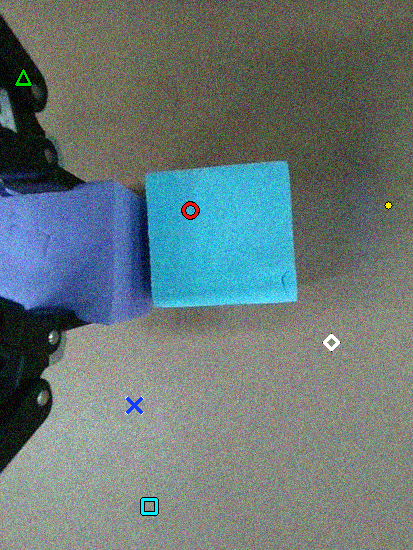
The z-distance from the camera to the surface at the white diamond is 188 mm.
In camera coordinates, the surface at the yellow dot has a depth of 195 mm.
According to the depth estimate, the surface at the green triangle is 99 mm from the camera.
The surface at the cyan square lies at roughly 187 mm from the camera.
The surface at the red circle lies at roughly 139 mm from the camera.
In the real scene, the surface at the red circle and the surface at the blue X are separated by 122 mm, point to point.
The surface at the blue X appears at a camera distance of 195 mm.
